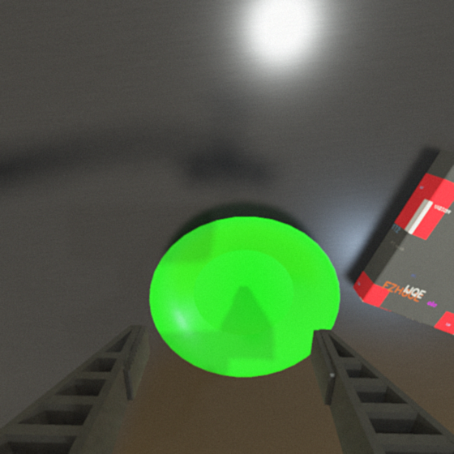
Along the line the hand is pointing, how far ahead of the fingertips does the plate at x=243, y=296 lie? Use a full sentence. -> The forward distance from the fingertips along the gripper's pointing direction to the plate is 0.125m.
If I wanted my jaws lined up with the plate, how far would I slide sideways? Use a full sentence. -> Centering the tool tip on the plate calls for a sideways translation of 0.010m to the right.
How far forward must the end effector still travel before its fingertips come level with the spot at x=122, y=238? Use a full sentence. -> Counting only the direction the gripper points, the spot at x=122, y=238 is ahead of the jaw tips by 0.128m.
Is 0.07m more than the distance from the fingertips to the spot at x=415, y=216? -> No
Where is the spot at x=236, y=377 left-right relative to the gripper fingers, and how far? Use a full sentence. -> The TCP must translate sideways to align with the spot at x=236, y=377, by 0.005m to the right.
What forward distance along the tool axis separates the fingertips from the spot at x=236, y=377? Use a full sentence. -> The remaining forward travel before the fingers are even with the spot at x=236, y=377 is 0.129m.
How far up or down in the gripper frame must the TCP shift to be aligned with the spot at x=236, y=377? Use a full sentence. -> The end-effector-frame vertical offset from the gripper line to the spot at x=236, y=377 comes out to 0.159m down.
